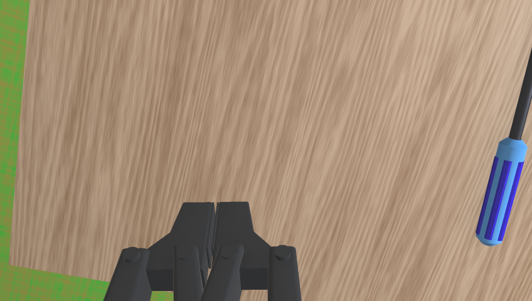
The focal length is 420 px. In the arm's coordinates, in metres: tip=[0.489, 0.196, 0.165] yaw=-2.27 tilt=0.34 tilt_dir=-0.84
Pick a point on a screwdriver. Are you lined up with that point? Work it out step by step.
Screwdriver: pixel (505, 172)
Going straight down, the gripper lands at: (225, 152)
Error right in the picture ≈ 0.135 m
Error up in the picture ≈ -0.010 m
Picture right, in the arm's axes = (cos(yaw), sin(yaw)) = (cos(-2.27), sin(-2.27)) = (-0.644, -0.765)
Picture up, in the arm's axes = (-sin(yaw), cos(yaw)) = (0.765, -0.644)
Move = error right · picture right + error up · picture up = 0.135 · (-0.644, -0.765) + (-0.010) · (0.765, -0.644) = (-0.095, -0.097) m
Target = tip + move = (0.489, 0.196) + (-0.095, -0.097) = (0.394, 0.099) m
Distance to move = √((-0.095)² + (-0.097)²) = 0.136 m
Lined up (within 0.02 m)? 0.136 ≥ 0.02, so no
